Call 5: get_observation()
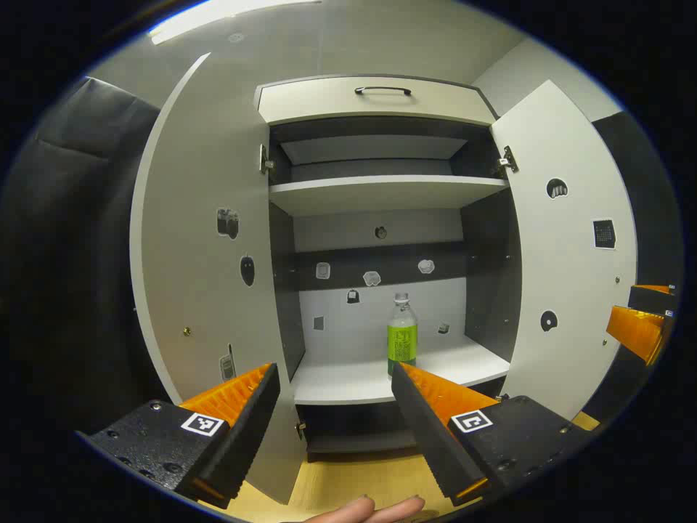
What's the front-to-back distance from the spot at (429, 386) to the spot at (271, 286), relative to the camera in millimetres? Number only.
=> 233
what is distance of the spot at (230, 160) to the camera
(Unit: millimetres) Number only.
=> 221
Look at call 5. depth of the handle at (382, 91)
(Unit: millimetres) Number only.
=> 338
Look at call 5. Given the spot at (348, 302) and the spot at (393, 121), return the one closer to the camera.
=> spot at (393, 121)
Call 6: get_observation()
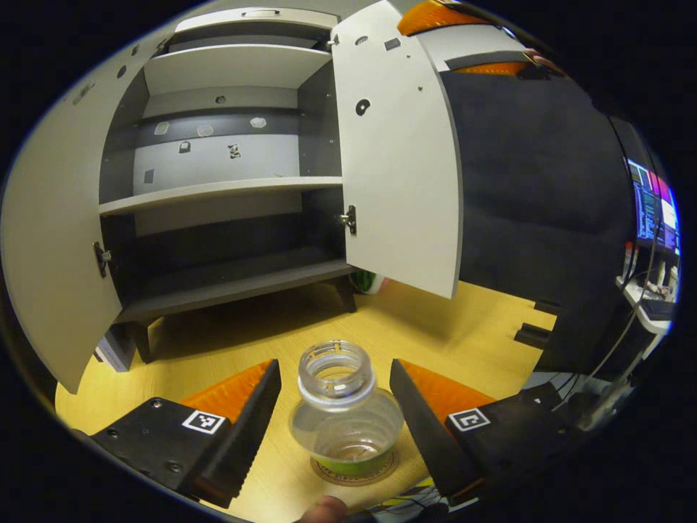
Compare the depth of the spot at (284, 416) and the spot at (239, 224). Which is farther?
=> spot at (239, 224)
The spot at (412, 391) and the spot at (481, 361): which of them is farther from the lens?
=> spot at (481, 361)
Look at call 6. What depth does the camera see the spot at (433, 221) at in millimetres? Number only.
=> 282
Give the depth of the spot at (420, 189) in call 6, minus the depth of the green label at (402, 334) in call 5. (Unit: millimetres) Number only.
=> -112
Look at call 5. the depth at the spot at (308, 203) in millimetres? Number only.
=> 468
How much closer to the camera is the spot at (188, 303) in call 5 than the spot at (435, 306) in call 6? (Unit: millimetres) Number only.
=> 370
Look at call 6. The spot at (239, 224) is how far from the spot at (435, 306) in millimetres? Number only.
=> 553
